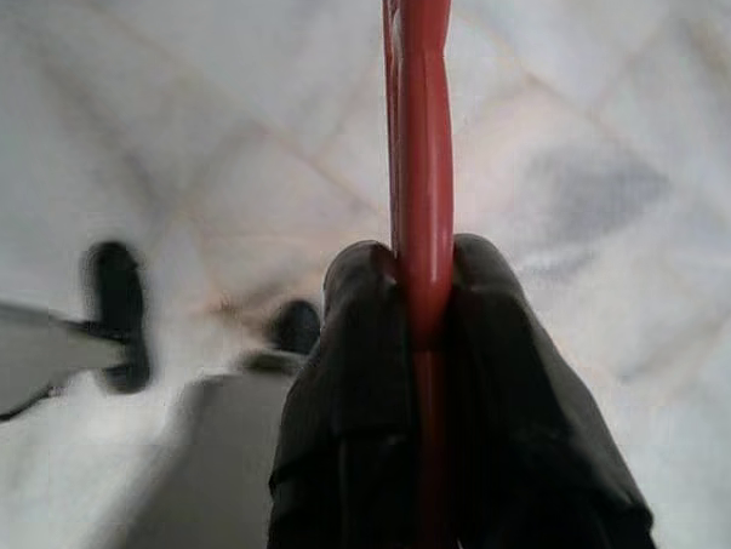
(1) Range to pixel (611, 109)? (Unit: mm) Just the number.
Solution: 612
(2) How far are pixel (118, 173) and pixel (418, 538) from each other? (Unit: mm) Just the number.
Solution: 648
(3) How far away does pixel (418, 538) sit from the point where this was shot? (Unit: mm) Just the number.
Solution: 65
(4) What is the direct line distance between pixel (184, 322) and pixel (171, 219)? (Unit: mm) Just the number.
Solution: 133
(5) Give me the depth of pixel (184, 322). (Unit: mm) Just the number.
Solution: 631
(6) How much is the distance from pixel (550, 195) to pixel (611, 109)? (Unit: mm) Just the number.
Solution: 129
(7) distance camera pixel (171, 219)
(Unit: mm) Just the number.
Solution: 615
(8) Estimate the camera's range to pixel (118, 173). (Unit: mm) Just the number.
Solution: 607
